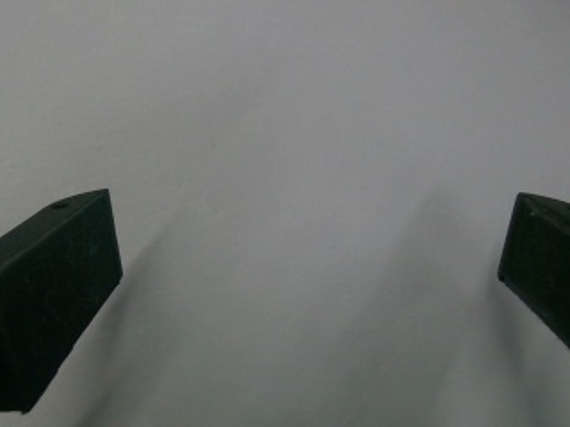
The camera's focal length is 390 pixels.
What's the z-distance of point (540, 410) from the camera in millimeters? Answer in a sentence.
In camera coordinates, point (540, 410) has a depth of 95 millimeters.
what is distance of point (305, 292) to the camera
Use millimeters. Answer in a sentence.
Measured from the camera, point (305, 292) is 106 millimeters away.
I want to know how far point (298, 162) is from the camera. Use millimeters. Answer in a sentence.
The camera is separated from point (298, 162) by 123 millimeters.
